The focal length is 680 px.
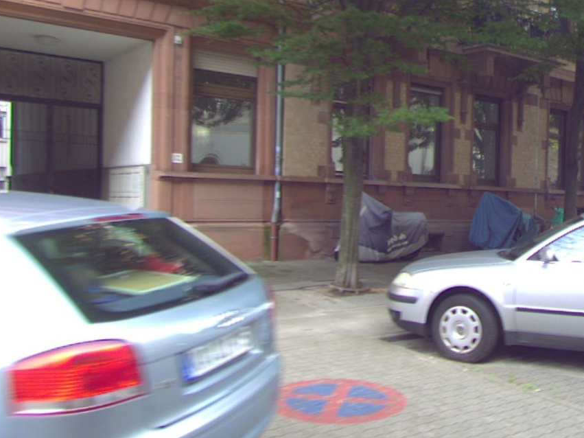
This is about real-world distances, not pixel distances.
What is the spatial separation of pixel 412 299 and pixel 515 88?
36.6 feet

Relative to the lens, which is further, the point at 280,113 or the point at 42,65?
the point at 42,65

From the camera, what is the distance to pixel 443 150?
15.1 metres

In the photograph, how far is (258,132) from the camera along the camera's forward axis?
12.9 meters

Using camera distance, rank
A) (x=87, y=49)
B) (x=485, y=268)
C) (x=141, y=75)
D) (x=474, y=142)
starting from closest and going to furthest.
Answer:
1. (x=485, y=268)
2. (x=141, y=75)
3. (x=87, y=49)
4. (x=474, y=142)

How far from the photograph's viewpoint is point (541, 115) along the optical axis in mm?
16736

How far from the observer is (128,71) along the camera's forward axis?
13.3m

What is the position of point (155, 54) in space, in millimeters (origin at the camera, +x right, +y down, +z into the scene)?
(-2211, -2634, 11908)

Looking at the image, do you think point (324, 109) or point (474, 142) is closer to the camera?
point (324, 109)

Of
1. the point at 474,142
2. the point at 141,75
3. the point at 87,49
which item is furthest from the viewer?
the point at 474,142

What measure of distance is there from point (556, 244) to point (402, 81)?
7.91m

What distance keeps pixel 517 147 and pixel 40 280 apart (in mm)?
15184

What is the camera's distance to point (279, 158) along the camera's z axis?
1284 cm

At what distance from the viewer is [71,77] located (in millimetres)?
16617

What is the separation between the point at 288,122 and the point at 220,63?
1.55 metres

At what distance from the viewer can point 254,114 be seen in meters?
12.9

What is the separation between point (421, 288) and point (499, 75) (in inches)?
424

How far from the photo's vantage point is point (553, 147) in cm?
1993

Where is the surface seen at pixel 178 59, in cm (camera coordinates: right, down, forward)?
(-184, -258, 1193)

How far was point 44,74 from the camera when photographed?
1651cm

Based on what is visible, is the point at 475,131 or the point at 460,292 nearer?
the point at 460,292

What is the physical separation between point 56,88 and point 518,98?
1122 centimetres

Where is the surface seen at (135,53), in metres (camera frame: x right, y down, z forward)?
(-2.75, -2.87, 12.98)
